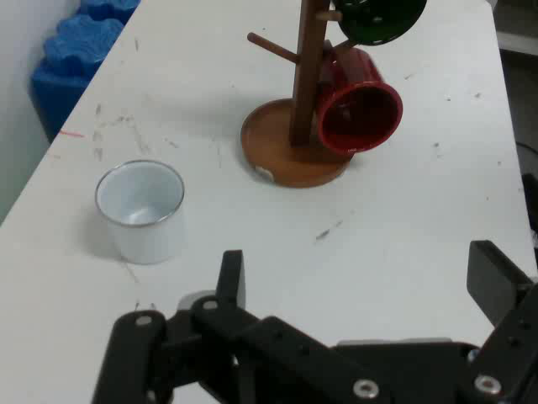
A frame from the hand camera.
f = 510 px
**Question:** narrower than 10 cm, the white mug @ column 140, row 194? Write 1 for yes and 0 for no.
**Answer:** 1

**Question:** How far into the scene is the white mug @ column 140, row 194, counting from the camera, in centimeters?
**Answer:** 55.5 cm

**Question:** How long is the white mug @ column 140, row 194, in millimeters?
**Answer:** 107 mm

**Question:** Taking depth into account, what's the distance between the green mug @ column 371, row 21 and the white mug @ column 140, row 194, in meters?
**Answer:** 0.298 m

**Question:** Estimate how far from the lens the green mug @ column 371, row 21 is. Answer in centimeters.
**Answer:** 50.6 cm

